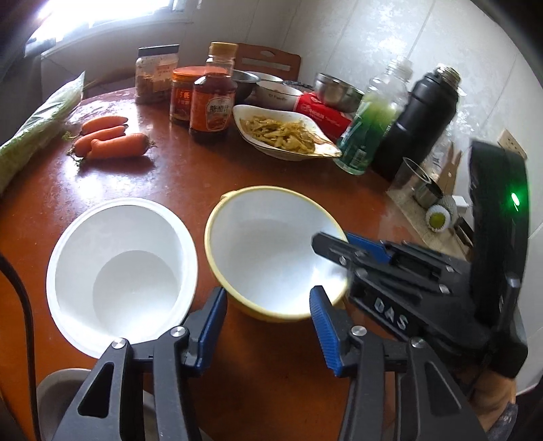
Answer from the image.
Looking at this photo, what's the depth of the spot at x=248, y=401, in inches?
About 4.6 inches.
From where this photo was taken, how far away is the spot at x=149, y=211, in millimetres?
Depth: 129 millimetres.
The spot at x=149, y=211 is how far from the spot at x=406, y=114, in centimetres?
Around 43.4 centimetres, point to point.
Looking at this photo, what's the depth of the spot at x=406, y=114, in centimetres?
I'd say 28.2 centimetres.
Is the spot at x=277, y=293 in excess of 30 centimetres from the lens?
no
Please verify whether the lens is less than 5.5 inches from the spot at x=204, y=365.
yes
